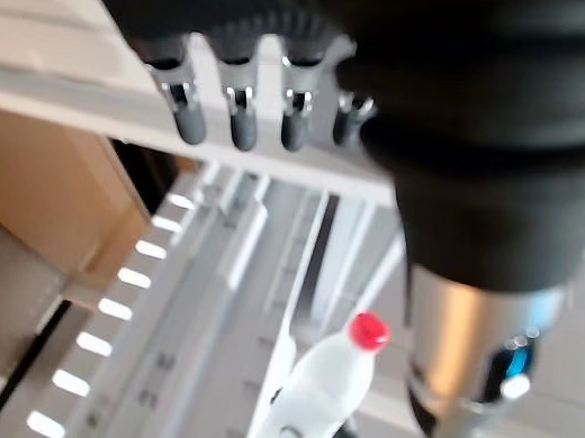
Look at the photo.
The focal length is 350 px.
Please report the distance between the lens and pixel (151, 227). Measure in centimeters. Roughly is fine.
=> 39cm
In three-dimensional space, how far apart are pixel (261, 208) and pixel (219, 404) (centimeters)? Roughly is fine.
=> 20cm
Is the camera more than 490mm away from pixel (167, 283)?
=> no
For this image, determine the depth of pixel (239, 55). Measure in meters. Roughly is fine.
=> 0.13m
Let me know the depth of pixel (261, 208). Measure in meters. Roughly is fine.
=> 0.38m
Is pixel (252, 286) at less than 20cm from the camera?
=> no
